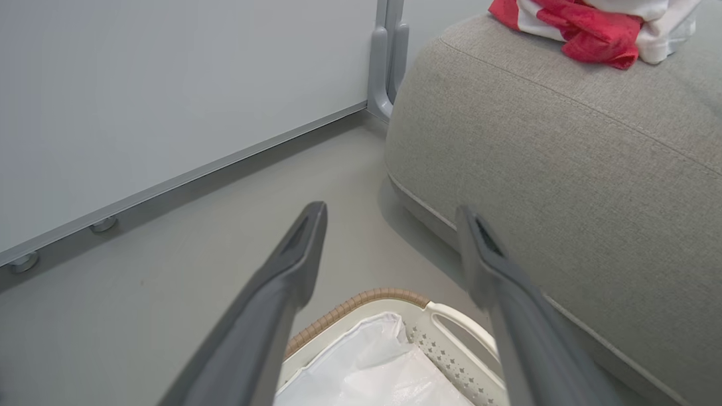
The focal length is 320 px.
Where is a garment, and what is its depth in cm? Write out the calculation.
Position in the image: (616, 10)
Edges: (496, 17), (693, 17)
Apparent span = 693 − 496 = 197 px
Actual span ≈ 20.5 cm
Distance = focal length × actual span / apparent span = 320 × 20.5 / 197 = 33.3 cm
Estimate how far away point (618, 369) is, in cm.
38.0
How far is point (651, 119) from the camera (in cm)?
28.9
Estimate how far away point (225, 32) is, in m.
0.454
